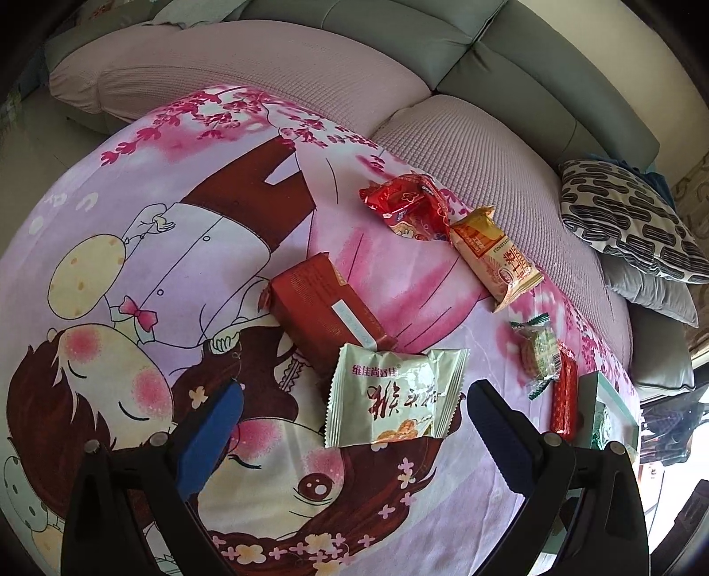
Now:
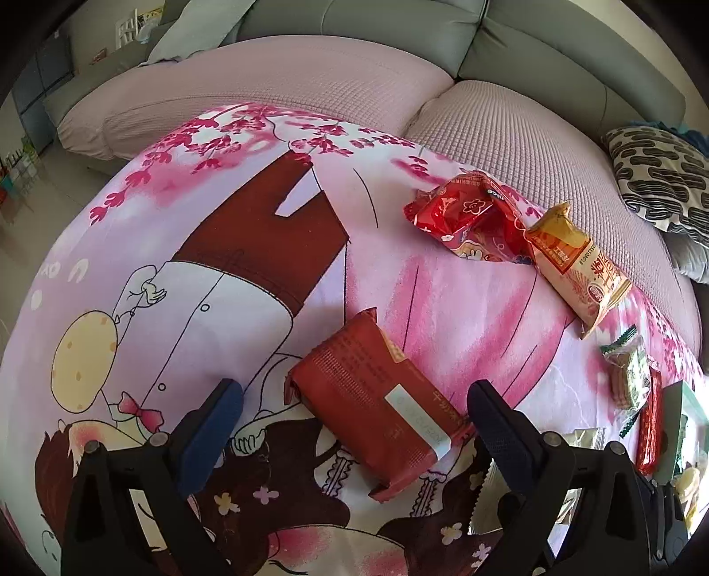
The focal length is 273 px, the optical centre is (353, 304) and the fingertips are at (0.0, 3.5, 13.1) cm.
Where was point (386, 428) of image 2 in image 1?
[331, 327]
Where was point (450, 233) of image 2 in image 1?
[389, 212]
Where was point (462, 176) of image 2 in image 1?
[407, 175]
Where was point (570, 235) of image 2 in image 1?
[487, 229]
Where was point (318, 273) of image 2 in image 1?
[291, 226]
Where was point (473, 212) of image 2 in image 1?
[408, 200]
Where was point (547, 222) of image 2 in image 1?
[471, 218]
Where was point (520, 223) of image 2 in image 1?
[442, 212]
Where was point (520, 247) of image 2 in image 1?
[439, 228]
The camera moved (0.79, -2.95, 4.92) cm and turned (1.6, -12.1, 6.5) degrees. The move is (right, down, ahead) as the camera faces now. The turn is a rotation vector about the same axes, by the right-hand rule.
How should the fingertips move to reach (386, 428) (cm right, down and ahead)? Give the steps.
In image 1: (331, 327)
Lens distortion: too large to triangulate
Depth ≈ 9.2 cm
Right of the camera ≈ 1.2 cm
Down from the camera ≈ 4.5 cm
From the fingertips = (right, down, depth) − fingertips = (1.2, 4.5, 9.2) − (0.0, 3.5, 13.1) = (1.2, 1.0, -3.9) cm
Is that point where the fingertips would close? maybe
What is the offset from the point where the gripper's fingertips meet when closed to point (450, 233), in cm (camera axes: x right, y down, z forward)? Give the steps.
In image 1: (389, 212)
Lens distortion: too large to triangulate
Depth ≈ 12.9 cm
Right of the camera ≈ 4.9 cm
Down from the camera ≈ -3.6 cm
From the fingertips = (right, down, depth) − fingertips = (4.9, -3.6, 12.9) − (0.0, 3.5, 13.1) = (4.9, -7.1, -0.2) cm
Is that point where the fingertips would close? no
